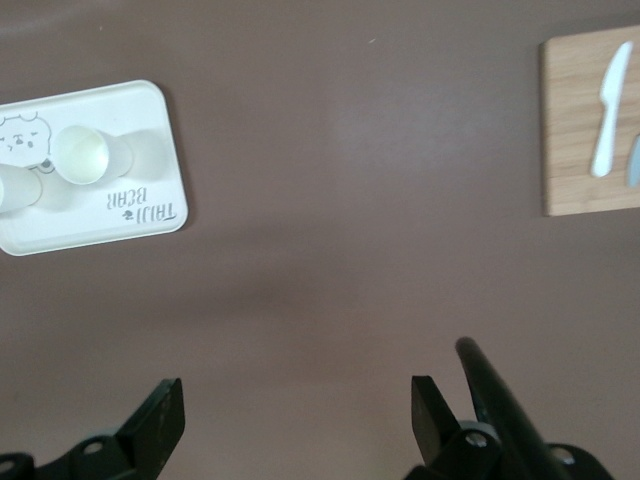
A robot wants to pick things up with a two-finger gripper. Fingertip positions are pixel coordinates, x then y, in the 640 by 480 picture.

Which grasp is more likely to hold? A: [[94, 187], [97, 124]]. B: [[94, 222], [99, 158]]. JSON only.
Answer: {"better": "A", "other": "slips"}

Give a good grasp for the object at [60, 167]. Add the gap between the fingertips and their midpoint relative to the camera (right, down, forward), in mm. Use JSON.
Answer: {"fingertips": [[99, 123], [100, 188]], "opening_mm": 90, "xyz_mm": [-309, -118, 534]}

